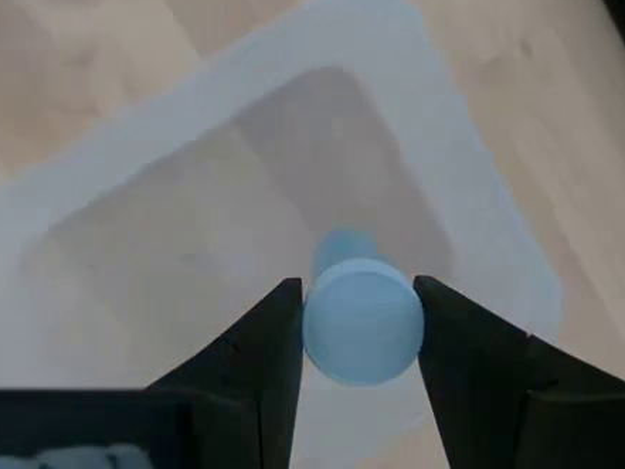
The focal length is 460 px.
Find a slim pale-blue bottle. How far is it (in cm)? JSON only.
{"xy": [362, 319], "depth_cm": 9.4}
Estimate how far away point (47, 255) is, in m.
0.194
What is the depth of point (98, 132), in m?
0.189
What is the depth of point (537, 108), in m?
0.198
